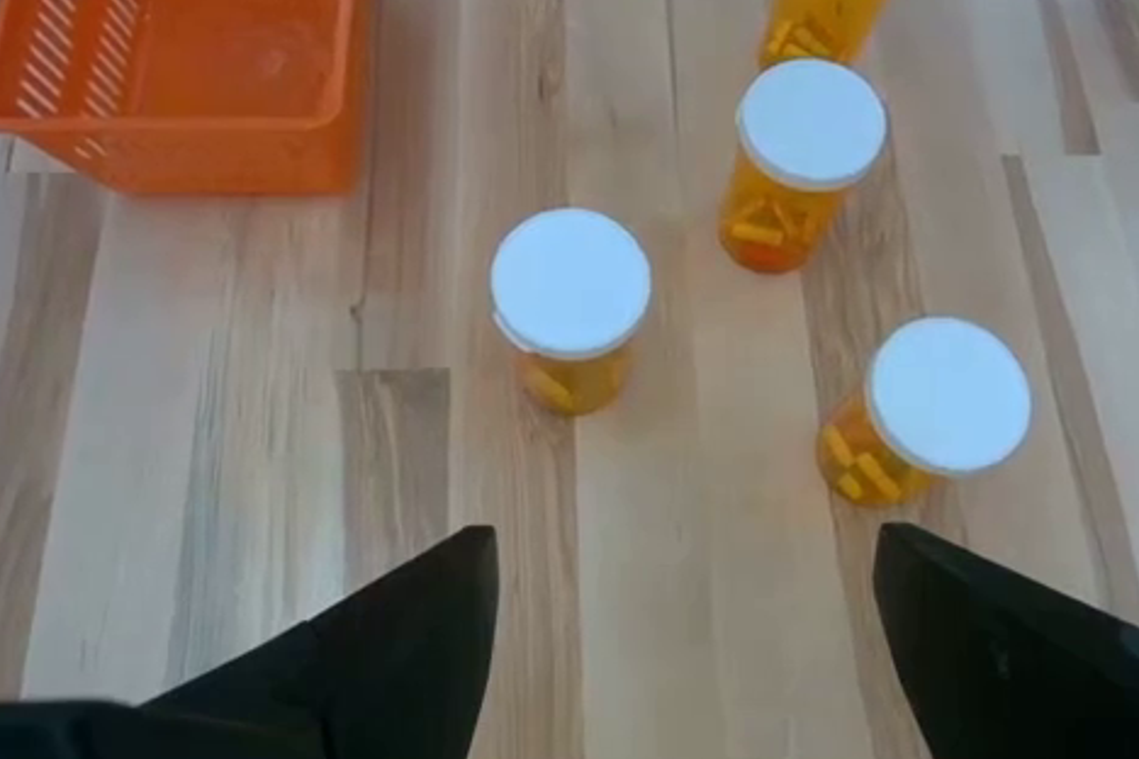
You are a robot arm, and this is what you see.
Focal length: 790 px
Q: If you crop this photo a little at a time from the top edge, which of the round white cap at 950,405 or the stray bottle at 809,113 gets cut off first? Answer in JSON.
A: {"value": "the stray bottle"}
Q: Where, left or right, would the round white cap at 950,405 be in a top-bottom flipped copy of the picture? Answer in JSON.
A: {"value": "right"}
Q: With a gradient filter shading the lower part of the frame, which of the stray bottle at 809,113 or the round white cap at 950,405 receives heavier shading? Answer in JSON.
A: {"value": "the round white cap"}
